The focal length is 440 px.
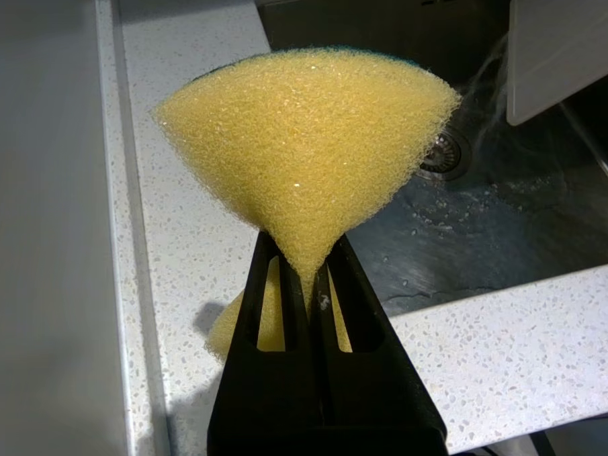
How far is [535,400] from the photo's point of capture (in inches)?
12.70

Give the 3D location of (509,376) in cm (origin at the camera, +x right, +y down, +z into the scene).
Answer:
(14.9, 10.9, 32.9)

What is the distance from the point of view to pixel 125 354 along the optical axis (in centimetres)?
27.4

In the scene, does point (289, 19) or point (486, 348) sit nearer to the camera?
point (486, 348)

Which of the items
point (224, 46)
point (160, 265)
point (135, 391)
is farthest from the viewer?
point (224, 46)

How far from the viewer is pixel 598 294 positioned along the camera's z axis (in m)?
0.365

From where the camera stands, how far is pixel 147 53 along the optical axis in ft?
1.519

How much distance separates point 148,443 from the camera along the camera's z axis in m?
0.253

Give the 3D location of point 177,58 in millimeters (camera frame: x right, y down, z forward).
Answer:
(-136, -183, 460)

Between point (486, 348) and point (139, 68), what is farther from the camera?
point (139, 68)

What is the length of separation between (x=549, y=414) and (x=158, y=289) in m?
0.300

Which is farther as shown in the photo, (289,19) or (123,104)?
(289,19)

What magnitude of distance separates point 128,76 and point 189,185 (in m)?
0.159

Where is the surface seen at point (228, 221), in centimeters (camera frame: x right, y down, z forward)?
(-6.5, -0.5, 37.2)

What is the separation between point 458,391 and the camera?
32.1 centimetres

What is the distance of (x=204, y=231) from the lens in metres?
0.366

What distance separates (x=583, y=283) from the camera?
1.208 feet

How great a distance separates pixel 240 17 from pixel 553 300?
0.422m

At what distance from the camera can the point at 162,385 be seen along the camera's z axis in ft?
1.000

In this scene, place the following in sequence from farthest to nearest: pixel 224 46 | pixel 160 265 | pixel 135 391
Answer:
pixel 224 46
pixel 160 265
pixel 135 391

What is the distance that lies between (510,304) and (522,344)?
3.2cm

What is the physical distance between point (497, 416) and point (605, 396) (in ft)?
0.267

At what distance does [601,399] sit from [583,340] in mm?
43
